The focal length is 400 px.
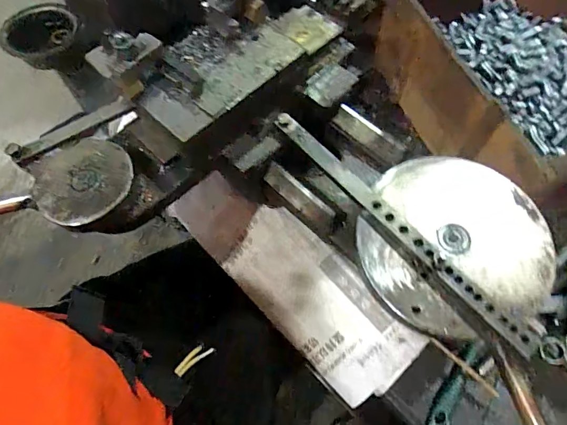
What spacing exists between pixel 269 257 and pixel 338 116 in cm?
20.0

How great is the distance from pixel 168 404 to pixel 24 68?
1083 millimetres

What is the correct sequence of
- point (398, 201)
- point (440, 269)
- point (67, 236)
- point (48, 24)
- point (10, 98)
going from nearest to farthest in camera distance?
point (440, 269) < point (398, 201) < point (48, 24) < point (10, 98) < point (67, 236)

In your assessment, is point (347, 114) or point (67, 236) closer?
point (347, 114)

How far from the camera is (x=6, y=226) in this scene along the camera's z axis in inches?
51.03

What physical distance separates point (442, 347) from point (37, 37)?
823 millimetres

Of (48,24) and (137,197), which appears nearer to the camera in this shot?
(137,197)

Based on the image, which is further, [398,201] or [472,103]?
[472,103]

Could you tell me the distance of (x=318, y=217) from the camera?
44.1cm

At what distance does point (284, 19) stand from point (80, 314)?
445 mm

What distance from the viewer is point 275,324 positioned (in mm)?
527

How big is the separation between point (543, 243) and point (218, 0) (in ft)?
1.370

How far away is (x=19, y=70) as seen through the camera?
3.641ft

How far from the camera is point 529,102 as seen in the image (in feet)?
1.697

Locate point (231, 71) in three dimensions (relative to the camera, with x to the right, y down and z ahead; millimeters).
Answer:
(-57, -154, 436)

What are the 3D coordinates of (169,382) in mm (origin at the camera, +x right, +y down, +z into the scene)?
(-124, 184, 434)

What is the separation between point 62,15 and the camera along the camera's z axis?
69.2cm

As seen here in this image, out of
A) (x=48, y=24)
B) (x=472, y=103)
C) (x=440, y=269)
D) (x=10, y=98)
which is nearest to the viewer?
(x=440, y=269)

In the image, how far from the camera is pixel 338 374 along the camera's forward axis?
19.25 inches

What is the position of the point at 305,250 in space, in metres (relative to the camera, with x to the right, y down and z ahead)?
(0.028, 0.049, 0.510)

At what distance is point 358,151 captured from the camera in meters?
0.495

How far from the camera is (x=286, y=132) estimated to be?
0.450m

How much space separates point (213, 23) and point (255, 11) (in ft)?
0.164
